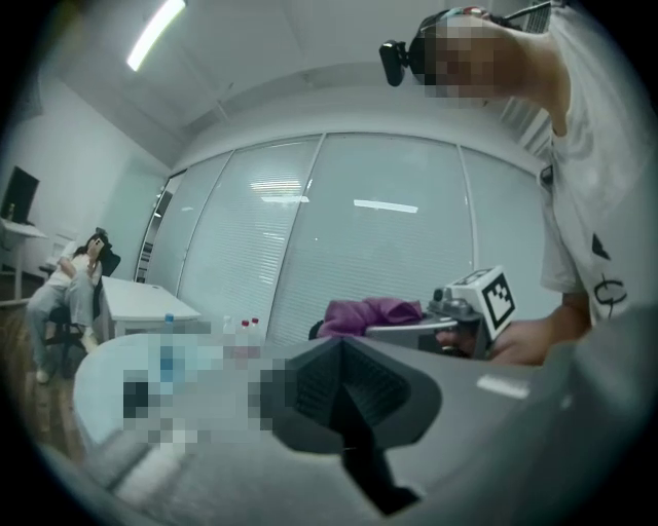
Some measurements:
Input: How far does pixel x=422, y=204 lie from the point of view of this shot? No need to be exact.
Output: 86 centimeters.
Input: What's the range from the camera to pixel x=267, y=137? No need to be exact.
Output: 130 centimeters.
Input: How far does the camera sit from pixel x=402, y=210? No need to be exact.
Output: 88 centimeters.
